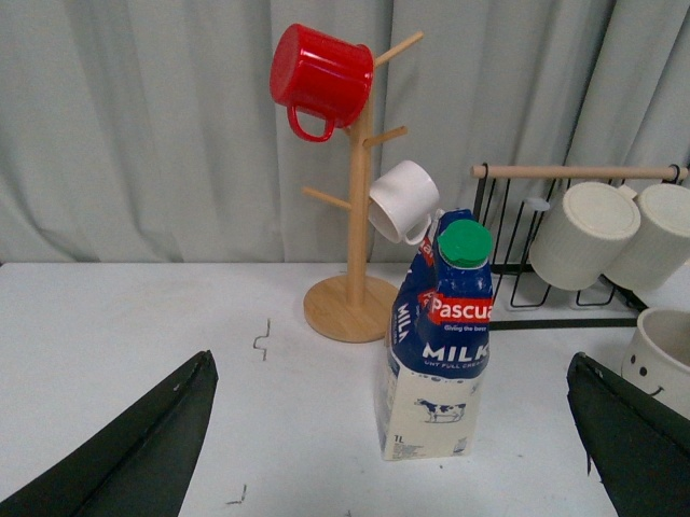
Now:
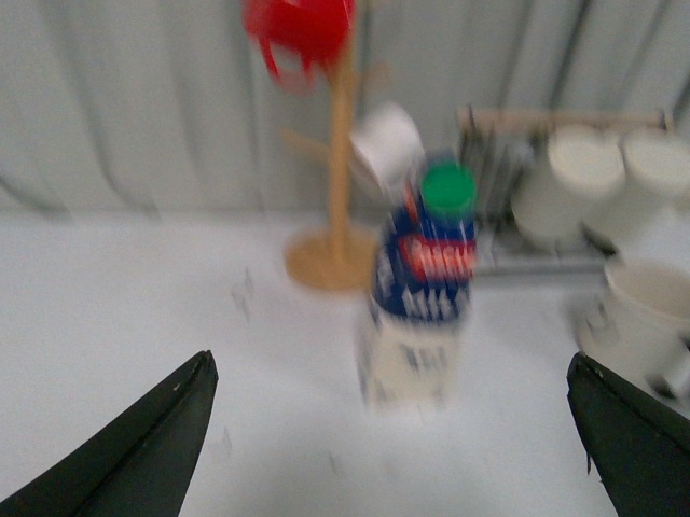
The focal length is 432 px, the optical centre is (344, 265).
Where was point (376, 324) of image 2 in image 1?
[396, 377]
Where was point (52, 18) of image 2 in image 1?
[100, 88]
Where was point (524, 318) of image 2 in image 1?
[547, 371]
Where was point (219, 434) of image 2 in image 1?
[235, 487]
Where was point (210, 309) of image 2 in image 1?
[230, 358]
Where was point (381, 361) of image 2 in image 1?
[400, 413]
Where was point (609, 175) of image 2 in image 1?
[626, 228]
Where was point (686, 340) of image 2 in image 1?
out of view
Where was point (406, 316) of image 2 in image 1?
[425, 367]
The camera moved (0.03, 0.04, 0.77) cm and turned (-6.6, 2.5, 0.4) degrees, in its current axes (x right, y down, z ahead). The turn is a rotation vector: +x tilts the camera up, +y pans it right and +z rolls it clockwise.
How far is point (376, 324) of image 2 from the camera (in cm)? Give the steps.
Same point in image 1: (396, 377)
Lens distortion: small
Without the rotation = (396, 377) rotated by (6.6, -2.5, -0.4) degrees = (377, 325)
Shift in x = 377 - 376 = 1 px, too small to triangulate
Depth by eye: about 31.3 cm
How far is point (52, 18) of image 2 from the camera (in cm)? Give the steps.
Same point in image 1: (100, 88)
Lens distortion: small
Without the rotation = (100, 88) rotated by (6.6, -2.5, -0.4) degrees = (58, 23)
Shift in x = 58 - 52 = 6 px, too small to triangulate
Depth by eye: about 41.8 cm
